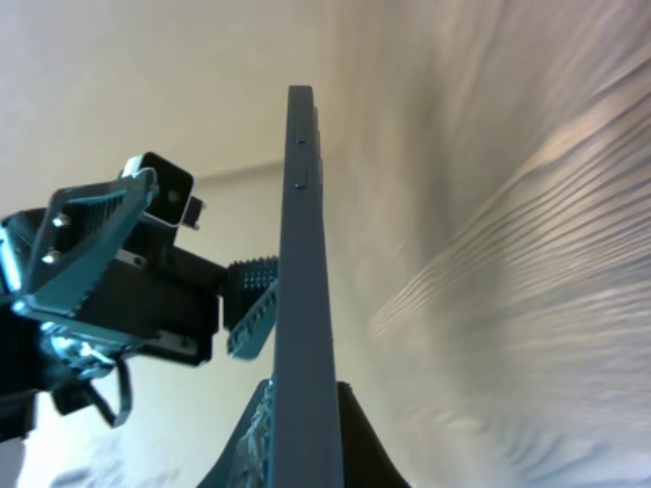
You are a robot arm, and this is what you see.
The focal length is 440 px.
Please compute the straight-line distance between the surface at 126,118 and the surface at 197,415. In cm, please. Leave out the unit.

55.7

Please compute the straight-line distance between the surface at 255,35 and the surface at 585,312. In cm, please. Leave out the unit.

53.3

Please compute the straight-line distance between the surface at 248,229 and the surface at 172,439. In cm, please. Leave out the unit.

44.0

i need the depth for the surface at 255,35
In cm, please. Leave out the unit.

59.5

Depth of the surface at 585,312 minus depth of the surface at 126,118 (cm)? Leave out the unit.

-44.7

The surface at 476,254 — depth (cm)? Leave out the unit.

34.7

